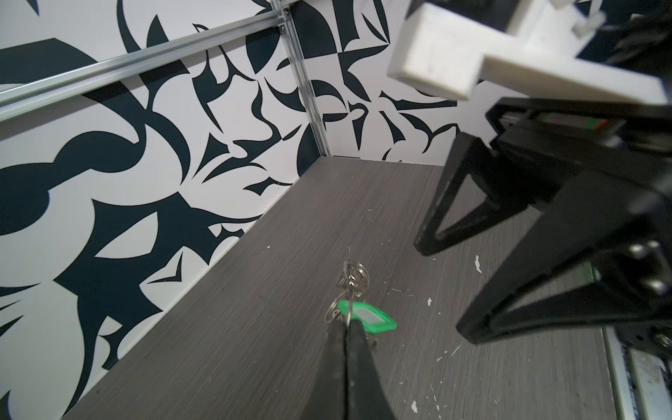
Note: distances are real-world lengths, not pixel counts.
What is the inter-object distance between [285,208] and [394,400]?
51.0 cm

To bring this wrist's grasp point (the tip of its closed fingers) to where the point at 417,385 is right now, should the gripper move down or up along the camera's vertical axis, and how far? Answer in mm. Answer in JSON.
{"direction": "down", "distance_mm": 182}

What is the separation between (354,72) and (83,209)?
2.226 feet

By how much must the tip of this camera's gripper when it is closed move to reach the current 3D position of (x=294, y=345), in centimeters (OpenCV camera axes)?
(-8.3, 17.7, 29.9)

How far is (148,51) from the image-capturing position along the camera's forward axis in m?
0.439

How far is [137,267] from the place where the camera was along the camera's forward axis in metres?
0.491

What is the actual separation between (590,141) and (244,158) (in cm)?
69.5

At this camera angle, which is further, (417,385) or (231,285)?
(231,285)

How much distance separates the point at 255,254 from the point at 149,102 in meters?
0.373

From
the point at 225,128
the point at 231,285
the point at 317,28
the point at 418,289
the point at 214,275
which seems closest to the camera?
the point at 418,289

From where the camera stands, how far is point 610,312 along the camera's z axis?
0.312 ft

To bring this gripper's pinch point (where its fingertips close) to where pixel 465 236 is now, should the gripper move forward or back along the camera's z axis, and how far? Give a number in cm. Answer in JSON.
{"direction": "forward", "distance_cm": 7.5}

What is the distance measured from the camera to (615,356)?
0.940 ft

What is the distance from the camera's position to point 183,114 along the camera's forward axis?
20.78 inches

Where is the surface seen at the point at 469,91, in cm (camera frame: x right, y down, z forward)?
(4.4, -3.6, 8.3)

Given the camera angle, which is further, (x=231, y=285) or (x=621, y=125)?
(x=231, y=285)

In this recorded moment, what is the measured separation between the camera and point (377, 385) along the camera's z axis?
64 millimetres

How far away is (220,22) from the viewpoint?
1.829 feet

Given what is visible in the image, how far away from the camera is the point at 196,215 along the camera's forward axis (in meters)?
0.574

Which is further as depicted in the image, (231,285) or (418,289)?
(231,285)

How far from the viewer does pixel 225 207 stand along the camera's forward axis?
2.084 ft

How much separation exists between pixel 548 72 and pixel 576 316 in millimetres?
94

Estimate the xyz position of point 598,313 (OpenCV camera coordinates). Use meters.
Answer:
(0.105, 0.044, 0.097)

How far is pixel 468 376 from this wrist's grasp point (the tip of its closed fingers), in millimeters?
316

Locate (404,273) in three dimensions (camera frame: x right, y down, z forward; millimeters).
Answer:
(112, 129, 441)

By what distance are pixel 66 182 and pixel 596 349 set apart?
2.701ft

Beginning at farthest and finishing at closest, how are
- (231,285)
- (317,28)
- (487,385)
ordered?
(317,28) > (231,285) > (487,385)
